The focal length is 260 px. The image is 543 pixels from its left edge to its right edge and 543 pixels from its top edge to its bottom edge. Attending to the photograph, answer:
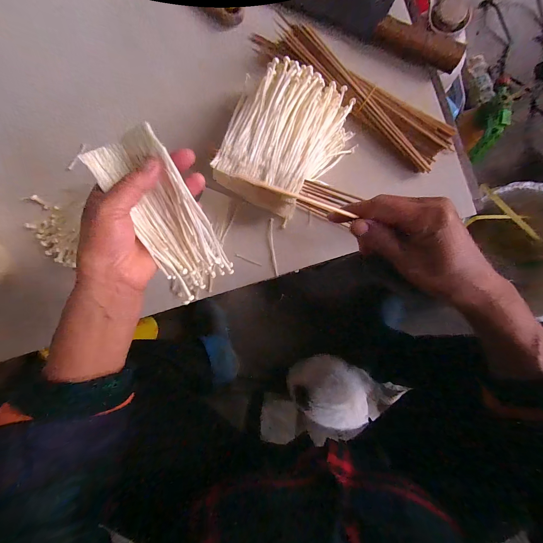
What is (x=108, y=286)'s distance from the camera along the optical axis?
0.210 meters

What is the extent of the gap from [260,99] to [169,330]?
67.5cm

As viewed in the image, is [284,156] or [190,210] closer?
[190,210]

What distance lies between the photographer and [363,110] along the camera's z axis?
0.328 meters

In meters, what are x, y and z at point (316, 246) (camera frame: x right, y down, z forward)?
(0.060, -0.034, 0.349)

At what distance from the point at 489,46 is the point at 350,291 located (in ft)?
2.876

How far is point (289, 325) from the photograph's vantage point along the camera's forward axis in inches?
30.73

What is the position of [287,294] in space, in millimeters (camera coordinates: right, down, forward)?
(50, 71, 787)

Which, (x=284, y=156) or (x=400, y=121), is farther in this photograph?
(x=400, y=121)

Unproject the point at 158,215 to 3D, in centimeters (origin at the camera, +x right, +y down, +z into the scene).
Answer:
(-10.4, -5.2, 23.8)

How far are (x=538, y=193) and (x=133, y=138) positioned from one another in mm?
692

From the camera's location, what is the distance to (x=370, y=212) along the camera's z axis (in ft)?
0.691

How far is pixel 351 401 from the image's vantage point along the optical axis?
1.967 ft

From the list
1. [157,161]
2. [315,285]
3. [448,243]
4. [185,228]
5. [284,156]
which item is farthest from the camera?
[315,285]

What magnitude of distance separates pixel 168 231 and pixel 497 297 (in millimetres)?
280

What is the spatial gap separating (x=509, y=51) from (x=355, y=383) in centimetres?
105.6

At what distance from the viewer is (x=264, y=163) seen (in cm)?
28.1

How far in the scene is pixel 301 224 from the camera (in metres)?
0.347

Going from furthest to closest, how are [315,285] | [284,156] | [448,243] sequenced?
[315,285] > [284,156] > [448,243]

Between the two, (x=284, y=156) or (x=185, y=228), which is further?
(x=284, y=156)

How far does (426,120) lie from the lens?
12.55 inches

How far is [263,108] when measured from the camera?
0.930 ft

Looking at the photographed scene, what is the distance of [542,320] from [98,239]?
74.1cm
